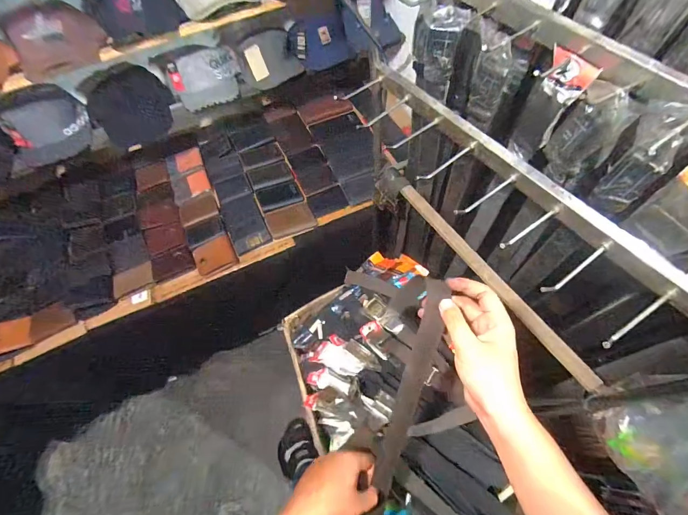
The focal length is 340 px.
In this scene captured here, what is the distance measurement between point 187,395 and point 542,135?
1583 millimetres

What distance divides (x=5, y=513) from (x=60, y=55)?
1485 millimetres

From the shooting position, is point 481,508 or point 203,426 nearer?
point 481,508

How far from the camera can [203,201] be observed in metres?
1.07

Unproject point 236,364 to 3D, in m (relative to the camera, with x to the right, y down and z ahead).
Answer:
(-0.490, 0.488, 1.528)

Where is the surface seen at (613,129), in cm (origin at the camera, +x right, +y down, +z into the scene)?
(31.3, -14.9, 38.9)

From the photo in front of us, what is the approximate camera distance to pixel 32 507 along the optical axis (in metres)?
1.20

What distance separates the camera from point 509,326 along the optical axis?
367 mm

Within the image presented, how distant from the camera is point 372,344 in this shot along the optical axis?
72.3 cm

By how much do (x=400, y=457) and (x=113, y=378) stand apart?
1.45m

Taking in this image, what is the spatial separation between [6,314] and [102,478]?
76.7 cm

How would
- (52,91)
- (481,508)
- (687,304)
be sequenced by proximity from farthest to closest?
1. (52,91)
2. (481,508)
3. (687,304)

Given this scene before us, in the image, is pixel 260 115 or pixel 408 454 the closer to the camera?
pixel 408 454

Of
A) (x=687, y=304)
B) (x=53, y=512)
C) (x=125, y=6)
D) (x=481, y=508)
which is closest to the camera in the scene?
(x=687, y=304)

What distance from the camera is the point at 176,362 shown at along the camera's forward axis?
1.54 m

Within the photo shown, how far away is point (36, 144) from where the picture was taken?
92.1cm

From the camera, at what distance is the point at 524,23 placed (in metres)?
0.46

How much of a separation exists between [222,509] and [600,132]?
160.8cm

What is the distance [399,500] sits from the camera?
0.62m

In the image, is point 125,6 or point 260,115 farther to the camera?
point 260,115

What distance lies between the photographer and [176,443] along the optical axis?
1.36 meters

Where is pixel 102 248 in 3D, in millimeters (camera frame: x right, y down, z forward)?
(-752, -29, 1043)

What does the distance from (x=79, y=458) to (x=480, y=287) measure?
5.698 feet
